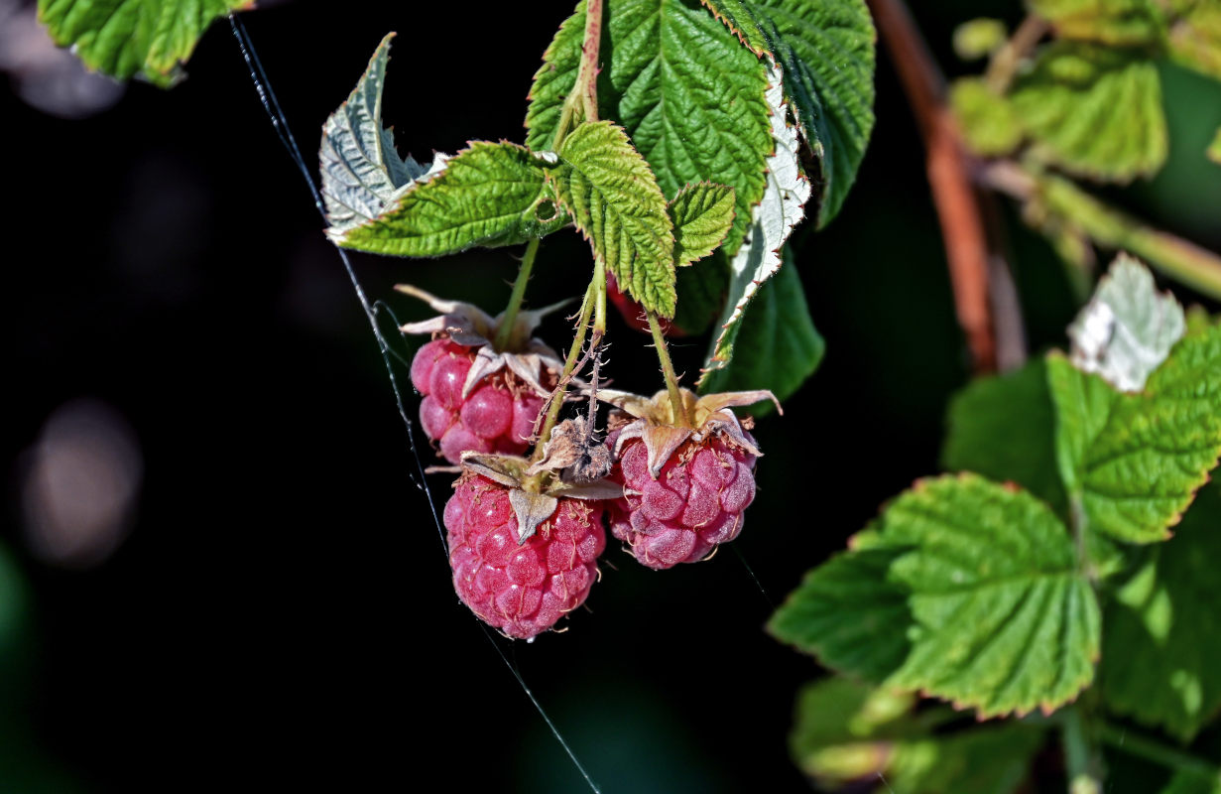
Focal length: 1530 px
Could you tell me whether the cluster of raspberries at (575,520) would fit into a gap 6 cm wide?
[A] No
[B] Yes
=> B
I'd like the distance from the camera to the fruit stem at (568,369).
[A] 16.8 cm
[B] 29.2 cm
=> A
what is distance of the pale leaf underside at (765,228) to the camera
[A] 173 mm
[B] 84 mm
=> A
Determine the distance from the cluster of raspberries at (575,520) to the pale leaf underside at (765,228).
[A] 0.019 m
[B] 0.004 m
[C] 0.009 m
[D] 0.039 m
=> D
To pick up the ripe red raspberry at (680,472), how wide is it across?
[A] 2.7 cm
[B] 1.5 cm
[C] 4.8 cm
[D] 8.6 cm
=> B
